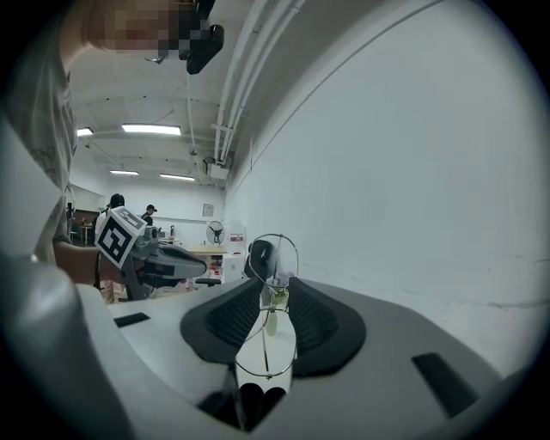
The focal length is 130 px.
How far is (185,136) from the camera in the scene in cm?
243.5

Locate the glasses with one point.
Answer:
(276, 258)

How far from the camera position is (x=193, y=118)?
6.798 feet

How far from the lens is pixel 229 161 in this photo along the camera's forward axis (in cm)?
318.9

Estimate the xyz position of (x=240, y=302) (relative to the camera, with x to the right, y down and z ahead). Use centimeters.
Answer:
(-2.5, 6.0, 7.9)

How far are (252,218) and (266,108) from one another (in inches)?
56.53

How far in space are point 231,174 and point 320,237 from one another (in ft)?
11.93

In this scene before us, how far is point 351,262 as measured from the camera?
419 millimetres

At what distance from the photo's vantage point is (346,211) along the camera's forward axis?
460mm

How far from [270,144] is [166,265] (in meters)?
1.33

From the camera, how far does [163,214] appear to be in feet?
14.35

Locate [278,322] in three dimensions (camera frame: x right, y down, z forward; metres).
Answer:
(0.012, 0.539, 0.555)

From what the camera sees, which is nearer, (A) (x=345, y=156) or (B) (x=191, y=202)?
(A) (x=345, y=156)

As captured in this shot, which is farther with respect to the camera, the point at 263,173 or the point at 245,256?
the point at 245,256

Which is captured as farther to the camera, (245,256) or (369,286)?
(245,256)

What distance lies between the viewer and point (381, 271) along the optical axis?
317 mm

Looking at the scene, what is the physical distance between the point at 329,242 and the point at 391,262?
10.08 inches

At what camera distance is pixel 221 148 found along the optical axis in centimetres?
225.6
